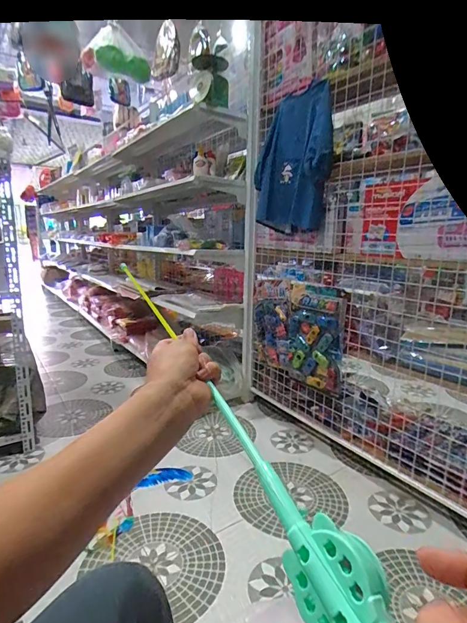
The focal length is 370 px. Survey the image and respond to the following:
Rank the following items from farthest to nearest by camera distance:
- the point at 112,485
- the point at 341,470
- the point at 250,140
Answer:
the point at 250,140 > the point at 341,470 > the point at 112,485

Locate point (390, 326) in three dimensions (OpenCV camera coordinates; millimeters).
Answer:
(519, 51, 1232)

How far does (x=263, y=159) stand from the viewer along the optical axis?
152.0cm

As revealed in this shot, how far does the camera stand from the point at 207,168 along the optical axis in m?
1.813

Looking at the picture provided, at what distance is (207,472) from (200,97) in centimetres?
148.3

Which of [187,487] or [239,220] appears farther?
[239,220]

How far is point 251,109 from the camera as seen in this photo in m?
1.666

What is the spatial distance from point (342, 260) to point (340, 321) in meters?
0.226

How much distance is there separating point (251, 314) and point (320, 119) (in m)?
0.874

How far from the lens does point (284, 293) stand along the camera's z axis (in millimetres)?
1608

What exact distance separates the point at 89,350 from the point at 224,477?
1.749 metres

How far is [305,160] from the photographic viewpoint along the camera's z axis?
1.350 meters

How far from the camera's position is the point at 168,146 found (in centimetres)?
222.8

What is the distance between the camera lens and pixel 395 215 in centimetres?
117.7

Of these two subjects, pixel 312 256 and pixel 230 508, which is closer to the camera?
pixel 230 508

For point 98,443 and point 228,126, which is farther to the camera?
point 228,126

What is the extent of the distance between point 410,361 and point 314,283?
46.8 centimetres

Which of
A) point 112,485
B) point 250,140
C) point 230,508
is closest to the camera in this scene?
point 112,485

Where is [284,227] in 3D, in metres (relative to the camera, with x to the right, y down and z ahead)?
(0.212, -0.350, 1.554)

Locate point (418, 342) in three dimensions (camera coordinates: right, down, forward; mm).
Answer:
(577, 96, 1161)

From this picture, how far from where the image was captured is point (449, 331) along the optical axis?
1.110 meters

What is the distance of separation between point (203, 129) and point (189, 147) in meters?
0.276

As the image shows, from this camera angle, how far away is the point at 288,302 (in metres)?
1.588
